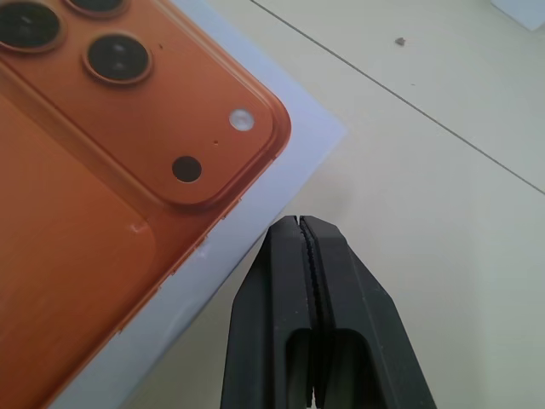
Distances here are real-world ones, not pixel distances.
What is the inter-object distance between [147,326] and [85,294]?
1.6cm

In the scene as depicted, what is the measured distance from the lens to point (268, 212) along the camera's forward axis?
0.089m

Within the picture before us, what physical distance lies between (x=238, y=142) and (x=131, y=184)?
3.0cm

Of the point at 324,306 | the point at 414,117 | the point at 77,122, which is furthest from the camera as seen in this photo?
the point at 414,117

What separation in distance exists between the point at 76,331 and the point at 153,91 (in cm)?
6.2

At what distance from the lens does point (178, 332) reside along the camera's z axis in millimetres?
75

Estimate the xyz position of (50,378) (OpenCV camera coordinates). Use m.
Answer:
(-0.043, 0.035, 0.066)

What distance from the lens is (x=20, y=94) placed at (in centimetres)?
8.3

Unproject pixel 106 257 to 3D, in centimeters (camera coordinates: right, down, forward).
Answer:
(-3.7, 1.2, 7.7)

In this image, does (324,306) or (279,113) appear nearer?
(324,306)

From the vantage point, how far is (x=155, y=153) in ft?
0.284

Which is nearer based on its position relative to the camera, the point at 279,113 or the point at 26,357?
the point at 26,357

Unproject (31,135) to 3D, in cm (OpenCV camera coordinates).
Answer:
(-5.8, -1.7, 8.2)

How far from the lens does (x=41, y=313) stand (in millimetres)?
70

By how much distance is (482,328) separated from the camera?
0.471 ft

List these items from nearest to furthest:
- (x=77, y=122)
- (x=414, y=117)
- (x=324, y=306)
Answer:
(x=324, y=306), (x=77, y=122), (x=414, y=117)

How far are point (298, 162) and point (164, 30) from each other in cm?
5.6

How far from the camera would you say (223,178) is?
0.289 feet

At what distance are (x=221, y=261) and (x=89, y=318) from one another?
3.1cm

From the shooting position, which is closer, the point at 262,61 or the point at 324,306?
the point at 324,306

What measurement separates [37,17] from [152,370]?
0.095 m

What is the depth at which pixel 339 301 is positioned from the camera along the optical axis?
6.1 centimetres

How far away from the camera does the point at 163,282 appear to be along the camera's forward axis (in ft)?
0.252
